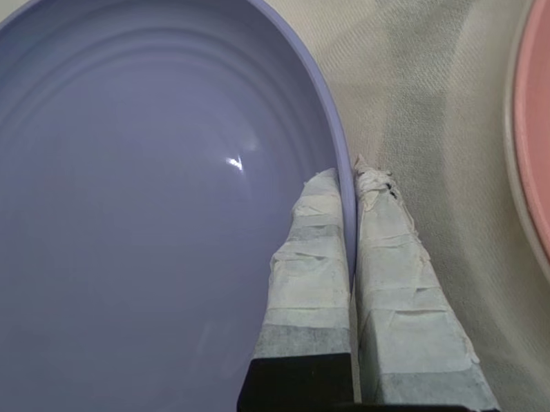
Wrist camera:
Distance (the point at (524, 42), the point at (387, 250)) (centimeters): 8.5
range to the point at (29, 55) (centimeters): 19.0
the point at (215, 370) vs the point at (387, 250) nearer: point at (387, 250)
